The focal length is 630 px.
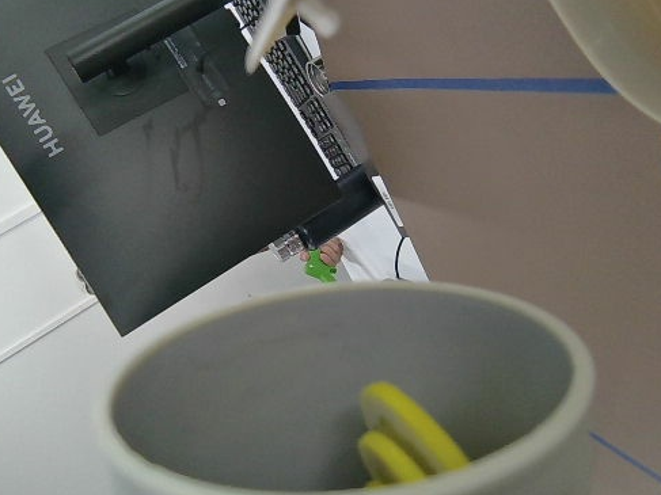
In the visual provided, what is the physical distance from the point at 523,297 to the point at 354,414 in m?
0.499

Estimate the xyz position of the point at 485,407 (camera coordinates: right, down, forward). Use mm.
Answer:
(33, 34, 135)

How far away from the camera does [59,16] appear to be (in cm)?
72.1

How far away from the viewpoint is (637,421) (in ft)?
1.858

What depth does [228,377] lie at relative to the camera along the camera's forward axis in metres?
0.140

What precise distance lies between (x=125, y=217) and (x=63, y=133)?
12.0 centimetres

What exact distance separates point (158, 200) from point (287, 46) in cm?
35.0

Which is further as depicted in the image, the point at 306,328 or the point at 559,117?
the point at 559,117

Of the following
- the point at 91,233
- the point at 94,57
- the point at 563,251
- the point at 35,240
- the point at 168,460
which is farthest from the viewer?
the point at 35,240

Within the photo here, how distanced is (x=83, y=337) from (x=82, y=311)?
10.8 centimetres

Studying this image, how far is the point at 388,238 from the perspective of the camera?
115.9 centimetres

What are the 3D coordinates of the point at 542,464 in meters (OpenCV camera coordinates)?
(0.029, 0.030, 0.088)

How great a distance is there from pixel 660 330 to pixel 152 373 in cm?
43.7

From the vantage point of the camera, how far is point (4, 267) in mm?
2360

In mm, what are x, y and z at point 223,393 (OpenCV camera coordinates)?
(-24, 32, 139)

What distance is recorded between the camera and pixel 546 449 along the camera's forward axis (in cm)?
8.9

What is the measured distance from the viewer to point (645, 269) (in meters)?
0.437

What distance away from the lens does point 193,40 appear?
758 mm

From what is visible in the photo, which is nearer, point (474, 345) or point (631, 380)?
point (474, 345)

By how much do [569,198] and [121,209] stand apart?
1.576 ft

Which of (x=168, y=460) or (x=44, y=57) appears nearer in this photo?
(x=168, y=460)

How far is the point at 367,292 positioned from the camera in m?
0.145

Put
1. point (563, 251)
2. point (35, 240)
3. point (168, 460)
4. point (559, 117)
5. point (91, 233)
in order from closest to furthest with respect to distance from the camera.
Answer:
point (168, 460) → point (559, 117) → point (563, 251) → point (91, 233) → point (35, 240)
